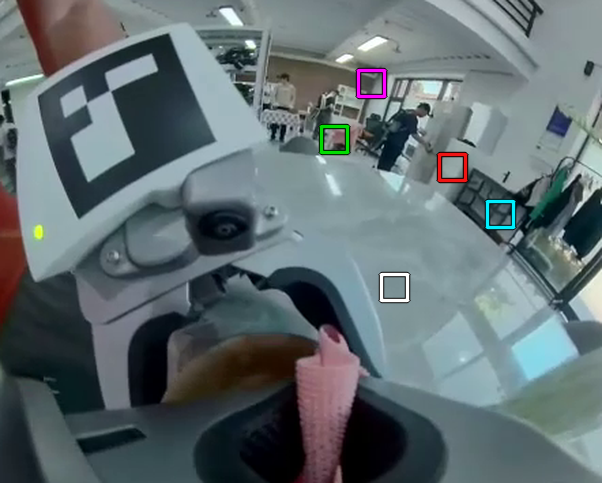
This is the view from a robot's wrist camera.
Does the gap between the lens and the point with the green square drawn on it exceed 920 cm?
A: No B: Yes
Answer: A
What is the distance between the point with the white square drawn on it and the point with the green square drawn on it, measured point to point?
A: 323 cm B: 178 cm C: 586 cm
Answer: C
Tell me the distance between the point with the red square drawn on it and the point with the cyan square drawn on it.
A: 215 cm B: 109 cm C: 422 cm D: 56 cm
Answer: B
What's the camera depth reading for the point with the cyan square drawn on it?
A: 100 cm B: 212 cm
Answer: B
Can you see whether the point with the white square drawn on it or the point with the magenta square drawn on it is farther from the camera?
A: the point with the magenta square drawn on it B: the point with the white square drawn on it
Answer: A
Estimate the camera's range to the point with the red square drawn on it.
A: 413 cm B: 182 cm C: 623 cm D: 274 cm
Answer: D
